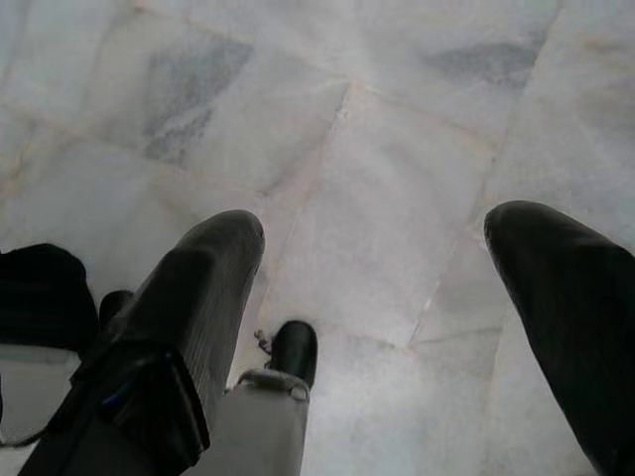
Q: How far into the scene is the spot at (197, 143), counting from the camera?
A: About 0.673 metres.
Q: Report the depth value at the spot at (4, 159).
A: About 0.674 metres.
Q: For this image, determine the depth of the spot at (334, 76).
A: About 0.680 metres.
Q: What's the 3D distance the spot at (460, 366) to the spot at (4, 159)?
A: About 0.832 metres.
Q: What depth would a depth sensor at the camera report for the spot at (531, 164)?
A: About 0.679 metres.
Q: What distance is the spot at (460, 366) from the camera at?
A: About 0.633 metres.
